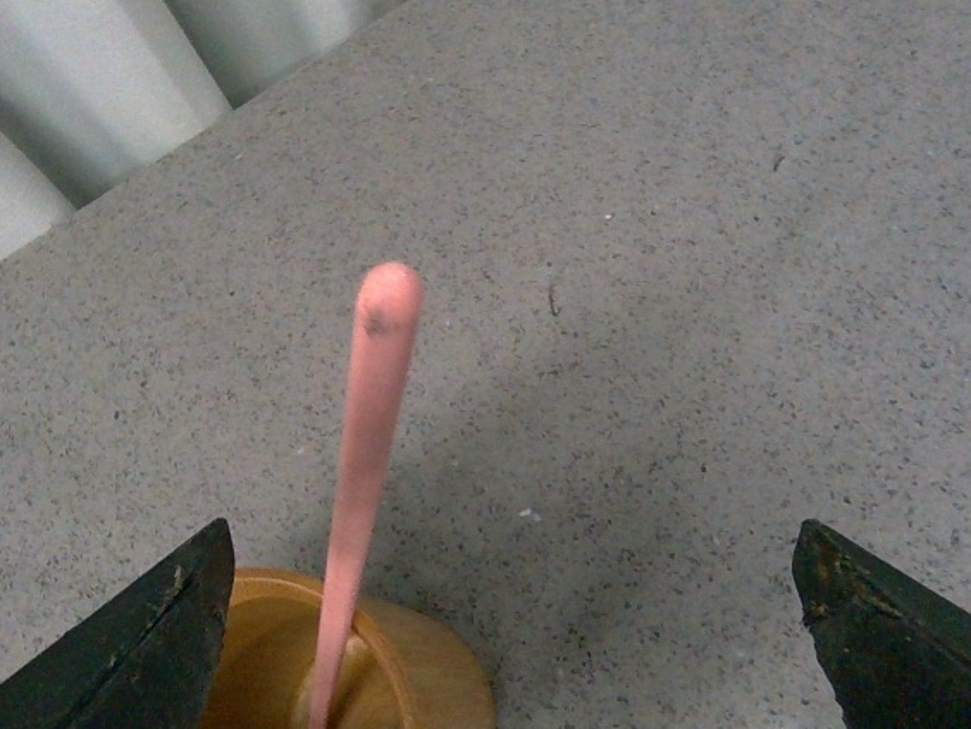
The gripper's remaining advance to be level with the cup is 0.010m.
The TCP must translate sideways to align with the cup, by 0.014m to the left.
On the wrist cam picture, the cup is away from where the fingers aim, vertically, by 0.056m down.
